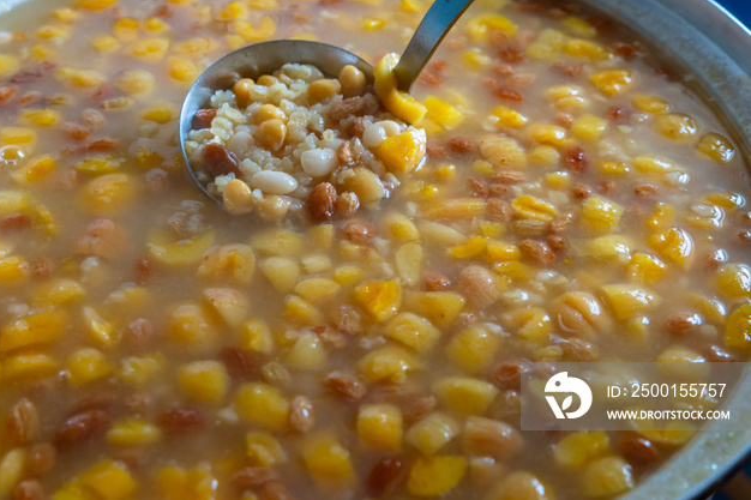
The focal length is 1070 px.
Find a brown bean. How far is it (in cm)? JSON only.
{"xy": [83, 427], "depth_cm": 31.2}
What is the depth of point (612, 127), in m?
0.399
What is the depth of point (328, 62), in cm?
41.9
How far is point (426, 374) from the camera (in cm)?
32.8
